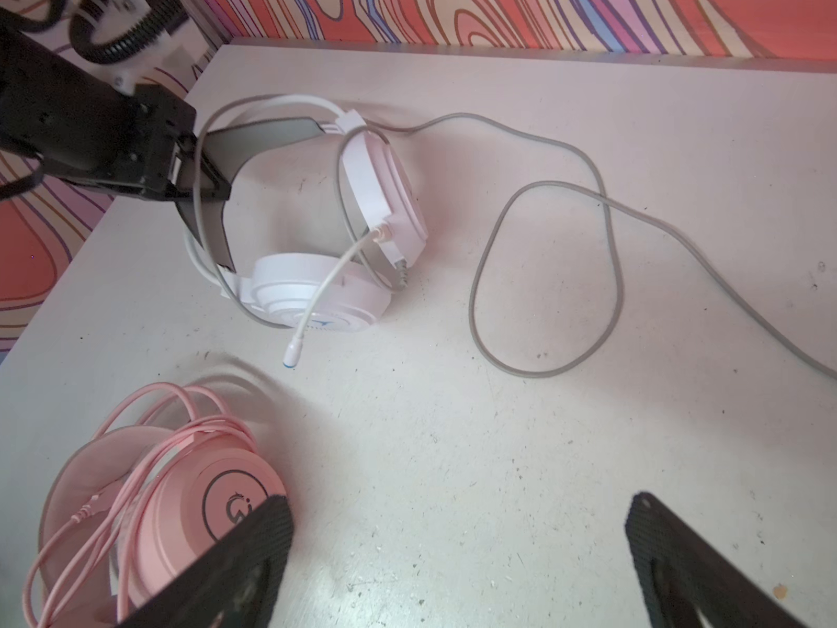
(1) Nudging the pink headphones at pixel (194,500) sideways with fingers on its right side in the camera's view: toward the gripper or away from the gripper?
Solution: away from the gripper
(2) Using the usual image convention with the origin at the top-left corner, which has a greater row index: the pink headphones at pixel (194,500) or the white headphones at pixel (313,294)?
Solution: the pink headphones
(3) Treated as a south-up map, would the white headphones at pixel (313,294) lie to the south of the pink headphones at pixel (194,500)?
Solution: yes
